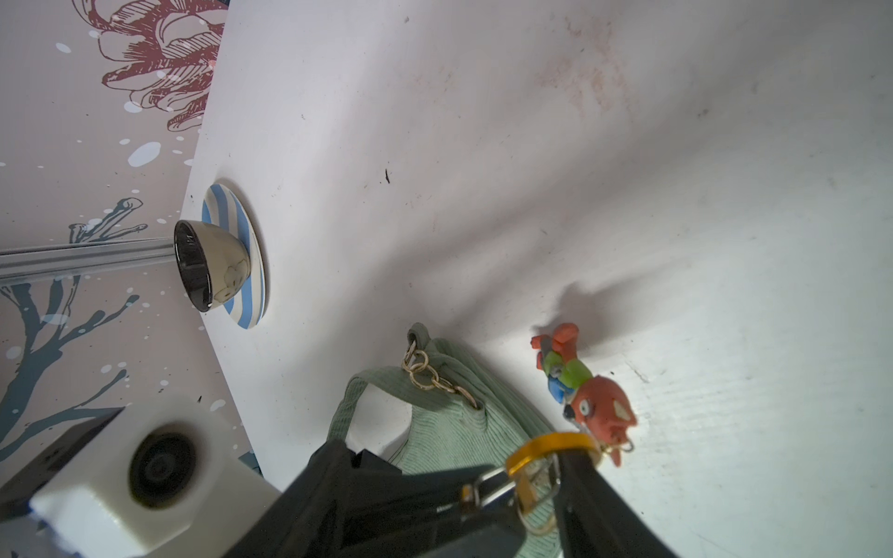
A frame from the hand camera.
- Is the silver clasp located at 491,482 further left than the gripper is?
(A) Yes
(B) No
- B
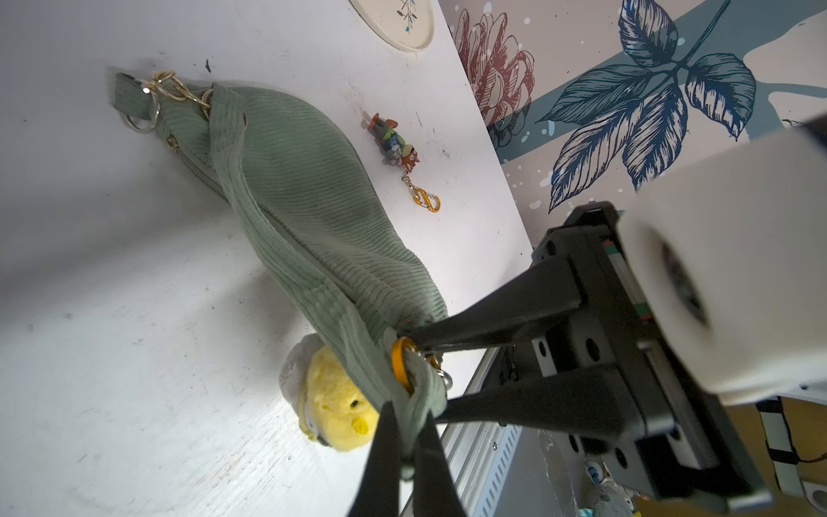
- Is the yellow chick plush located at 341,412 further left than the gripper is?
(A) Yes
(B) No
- A
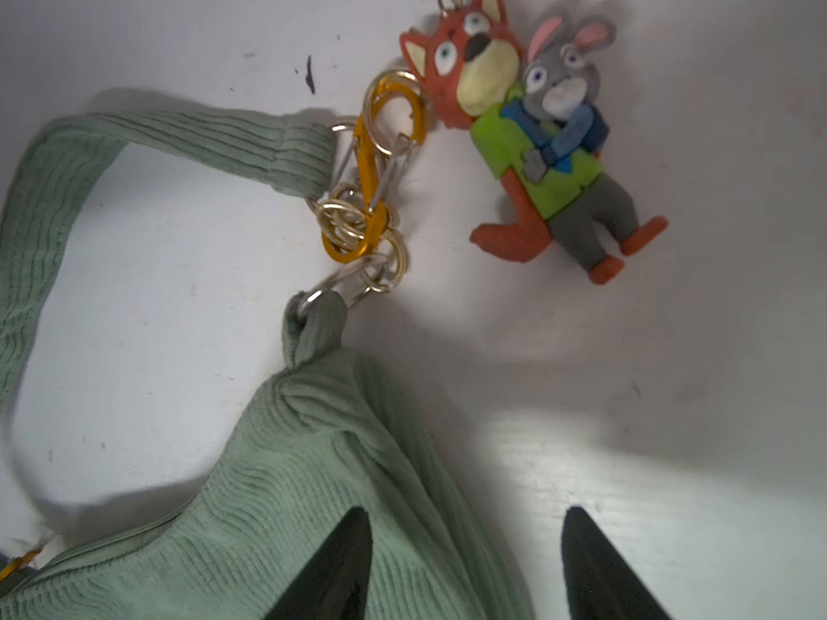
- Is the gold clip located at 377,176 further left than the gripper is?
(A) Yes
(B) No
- A
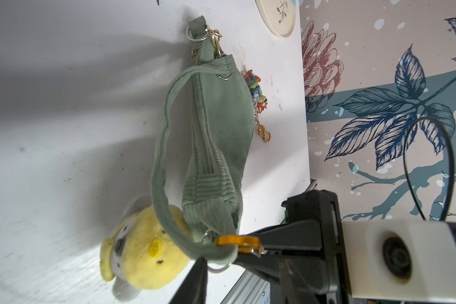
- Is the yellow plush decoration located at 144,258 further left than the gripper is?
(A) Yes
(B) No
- A
